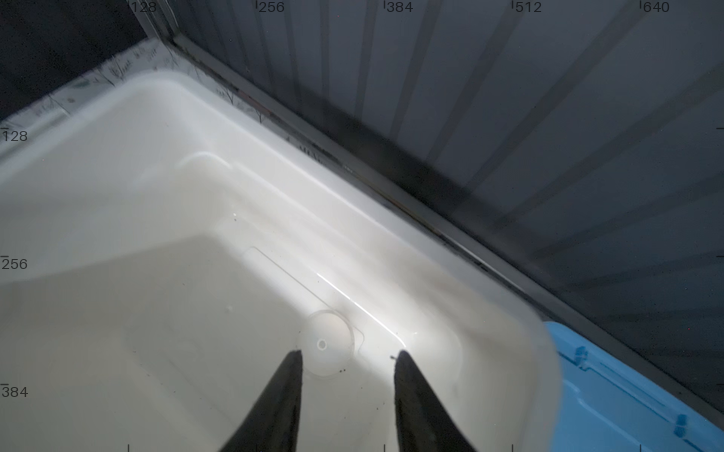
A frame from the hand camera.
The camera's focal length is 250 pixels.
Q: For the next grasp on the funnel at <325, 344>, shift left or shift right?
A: Left.
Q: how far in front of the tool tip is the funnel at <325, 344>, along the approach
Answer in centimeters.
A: 12.9 cm.
